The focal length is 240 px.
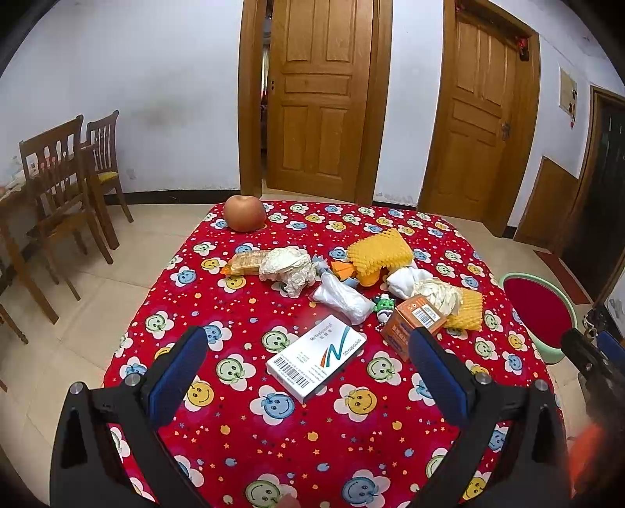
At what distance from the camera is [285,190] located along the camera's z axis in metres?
2.02

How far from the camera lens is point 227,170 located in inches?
64.10

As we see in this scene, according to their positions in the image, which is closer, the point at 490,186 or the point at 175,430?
the point at 175,430

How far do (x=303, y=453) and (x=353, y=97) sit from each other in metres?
1.85

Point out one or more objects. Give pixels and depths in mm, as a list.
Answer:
- white capsule box (315, 358): 205 mm
- worktop (313, 430): 163 mm

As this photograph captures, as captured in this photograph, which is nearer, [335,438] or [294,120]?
[335,438]

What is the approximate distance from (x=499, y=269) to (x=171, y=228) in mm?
2344

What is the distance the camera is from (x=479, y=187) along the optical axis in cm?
169.5

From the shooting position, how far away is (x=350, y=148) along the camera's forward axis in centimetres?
164.9

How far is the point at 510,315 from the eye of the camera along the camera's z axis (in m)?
0.27

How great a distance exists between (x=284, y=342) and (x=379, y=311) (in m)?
0.11

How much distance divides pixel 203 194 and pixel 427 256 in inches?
70.75

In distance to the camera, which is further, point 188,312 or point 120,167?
point 120,167

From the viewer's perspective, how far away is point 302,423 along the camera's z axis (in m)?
0.17

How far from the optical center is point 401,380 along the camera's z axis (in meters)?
0.20

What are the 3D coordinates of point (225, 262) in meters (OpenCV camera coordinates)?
(-0.123, 0.005, 0.337)

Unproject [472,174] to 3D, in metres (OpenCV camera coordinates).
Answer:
(1.406, -0.730, 1.631)

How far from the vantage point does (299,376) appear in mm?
188
